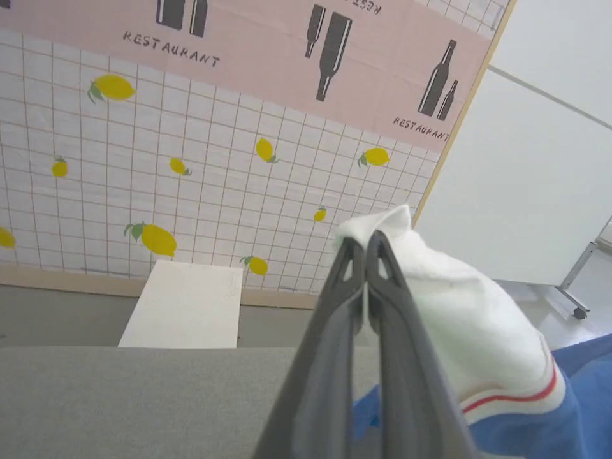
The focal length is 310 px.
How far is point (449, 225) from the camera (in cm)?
128.1
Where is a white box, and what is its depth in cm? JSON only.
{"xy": [183, 306], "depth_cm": 71.9}
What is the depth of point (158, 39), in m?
0.589
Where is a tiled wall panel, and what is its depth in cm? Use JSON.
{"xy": [74, 160], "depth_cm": 64.9}
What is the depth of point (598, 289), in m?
1.962
